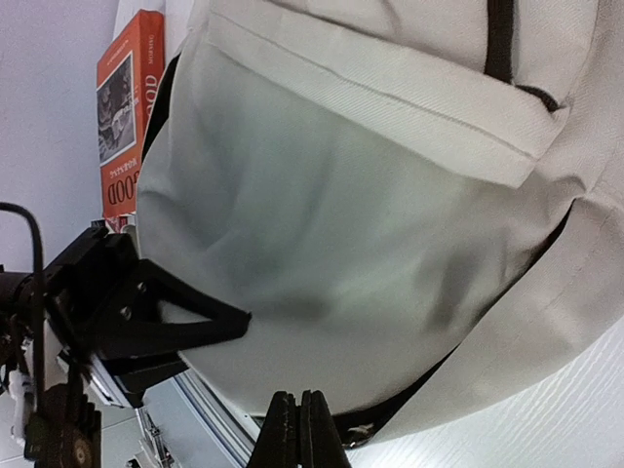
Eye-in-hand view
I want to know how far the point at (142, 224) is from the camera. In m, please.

roughly 0.204 meters

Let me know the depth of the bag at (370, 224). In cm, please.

roughly 14.3 centimeters

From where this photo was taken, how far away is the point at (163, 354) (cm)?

roughly 16.0 centimeters

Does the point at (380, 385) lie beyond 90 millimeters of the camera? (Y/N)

Y

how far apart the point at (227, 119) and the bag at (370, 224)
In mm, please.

roughly 106 millimeters

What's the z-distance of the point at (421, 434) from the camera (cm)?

roughly 19.1 centimeters

